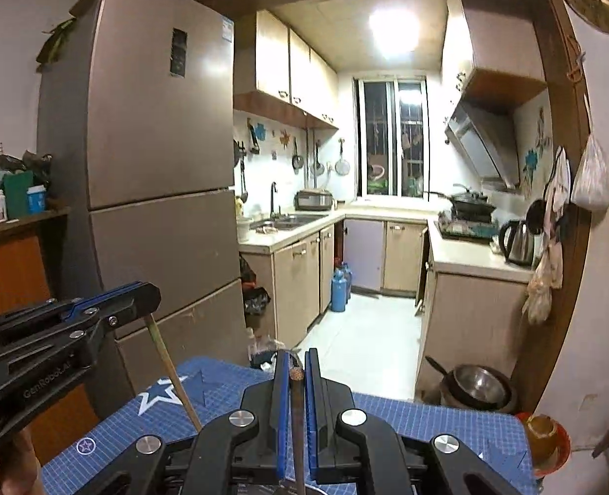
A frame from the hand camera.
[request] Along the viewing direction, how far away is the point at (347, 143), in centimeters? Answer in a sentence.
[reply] In camera coordinates, the point at (347, 143) has a depth of 309.1 centimeters.
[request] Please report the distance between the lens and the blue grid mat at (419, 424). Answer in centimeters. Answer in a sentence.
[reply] From the lens, the blue grid mat at (419, 424) is about 45.0 centimeters away.
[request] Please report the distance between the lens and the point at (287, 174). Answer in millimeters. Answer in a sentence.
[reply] The camera is separated from the point at (287, 174) by 2865 millimeters.
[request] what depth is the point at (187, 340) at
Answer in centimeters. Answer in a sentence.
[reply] From where the picture was taken, the point at (187, 340) is about 89.5 centimeters away.
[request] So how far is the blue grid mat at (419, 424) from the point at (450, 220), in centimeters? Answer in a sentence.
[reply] The distance from the blue grid mat at (419, 424) to the point at (450, 220) is 156.0 centimeters.
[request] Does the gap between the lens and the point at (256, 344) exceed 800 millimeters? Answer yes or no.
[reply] yes
